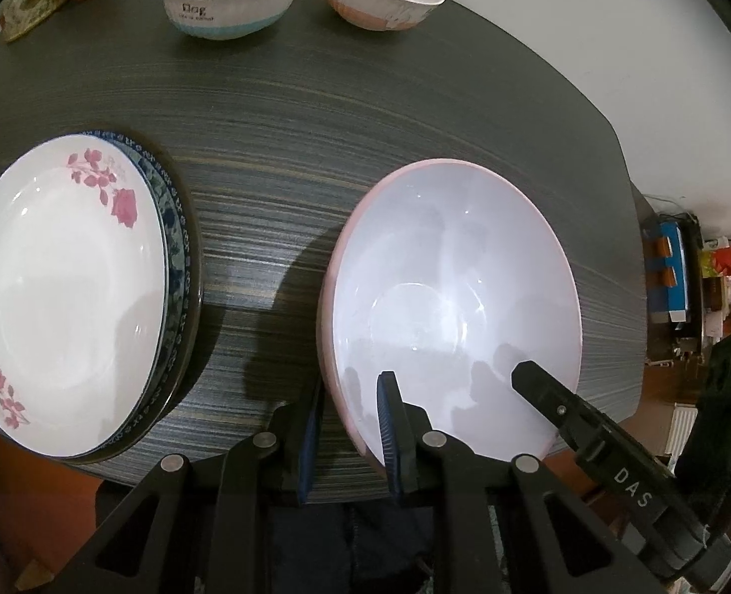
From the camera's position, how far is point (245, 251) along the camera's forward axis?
0.556 ft

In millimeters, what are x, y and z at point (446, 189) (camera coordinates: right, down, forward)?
(44, -57, 155)

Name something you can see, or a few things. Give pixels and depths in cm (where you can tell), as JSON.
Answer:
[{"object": "white rose plate", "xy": [54, 291]}, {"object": "large pink bowl", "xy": [454, 282], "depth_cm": 19.5}, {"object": "floral tin", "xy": [29, 4]}, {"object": "blue patterned plate", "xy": [182, 241], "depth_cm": 12.5}, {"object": "dark striped table", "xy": [304, 127], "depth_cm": 18.6}]

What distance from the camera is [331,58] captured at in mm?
197

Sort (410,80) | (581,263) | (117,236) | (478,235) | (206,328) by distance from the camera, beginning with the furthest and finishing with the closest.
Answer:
(581,263)
(410,80)
(478,235)
(206,328)
(117,236)

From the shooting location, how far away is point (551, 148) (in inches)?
11.52

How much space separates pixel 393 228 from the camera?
16.6cm

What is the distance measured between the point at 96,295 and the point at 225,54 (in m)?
0.195

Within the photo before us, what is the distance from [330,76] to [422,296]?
18.1cm

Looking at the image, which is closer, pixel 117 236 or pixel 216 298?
pixel 117 236

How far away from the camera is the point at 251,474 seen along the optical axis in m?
0.063

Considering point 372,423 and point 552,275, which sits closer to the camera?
point 372,423

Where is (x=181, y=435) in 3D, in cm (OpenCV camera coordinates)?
(-10.9, 8.3, 14.8)

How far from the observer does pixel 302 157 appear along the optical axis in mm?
185

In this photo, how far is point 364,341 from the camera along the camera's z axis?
0.581ft

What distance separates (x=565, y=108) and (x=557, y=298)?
1.221 feet

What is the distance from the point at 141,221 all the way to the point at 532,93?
0.437 meters

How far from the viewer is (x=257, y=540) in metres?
0.044
